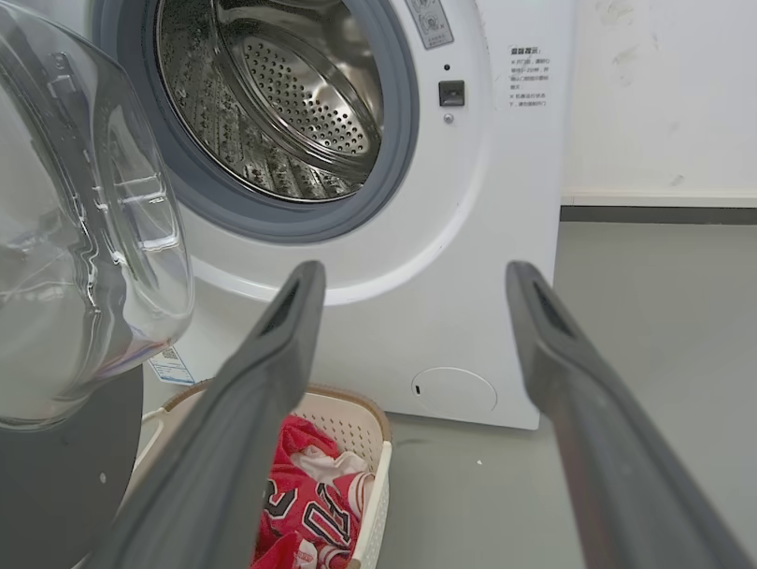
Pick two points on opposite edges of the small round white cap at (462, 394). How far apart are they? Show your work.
Real size ≈ 11.1 cm
Edge pixels: (413, 386), (496, 400)
Size in the image = sqrt((496 - 413)^2 + (400 - 386)^2) = 84 px
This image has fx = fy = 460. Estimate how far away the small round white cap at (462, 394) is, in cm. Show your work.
Distance = focal length * real size / size in the image = 460 * 11.1 / 84 = 60.8 cm
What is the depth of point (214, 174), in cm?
58.2
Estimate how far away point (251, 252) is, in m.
0.562
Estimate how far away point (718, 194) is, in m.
0.980
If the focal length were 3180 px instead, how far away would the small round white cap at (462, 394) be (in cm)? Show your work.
Distance = focal length * real size / size in the image = 3180 * 11.1 / 84 = 420.2 cm
